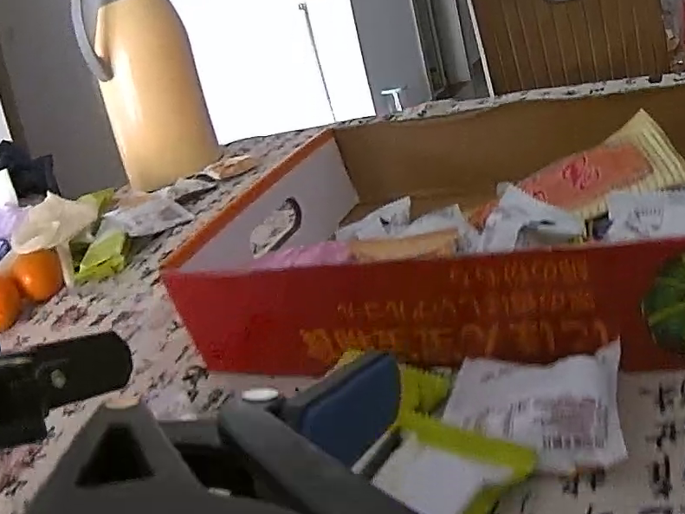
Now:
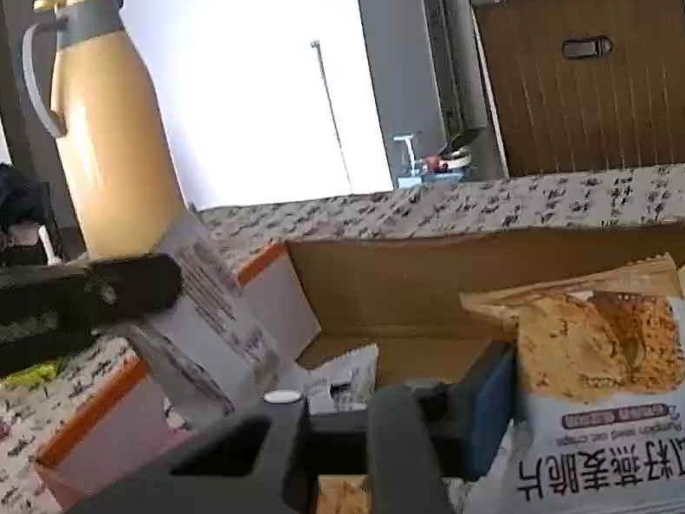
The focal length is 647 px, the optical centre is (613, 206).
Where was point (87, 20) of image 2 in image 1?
out of view
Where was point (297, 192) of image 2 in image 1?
hidden
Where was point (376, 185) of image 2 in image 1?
hidden
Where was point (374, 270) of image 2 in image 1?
[404, 145]
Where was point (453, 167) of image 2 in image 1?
hidden
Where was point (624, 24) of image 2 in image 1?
out of view
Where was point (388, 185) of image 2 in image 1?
hidden
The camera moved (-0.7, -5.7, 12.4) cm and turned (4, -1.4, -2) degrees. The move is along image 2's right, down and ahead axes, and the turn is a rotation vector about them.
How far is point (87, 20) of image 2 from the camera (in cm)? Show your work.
In image 1: out of view, so can't triangulate
Estimated depth ≈ 49.9 cm
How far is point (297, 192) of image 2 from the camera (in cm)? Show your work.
In image 1: hidden, so can't triangulate
Estimated depth ≈ 287.4 cm
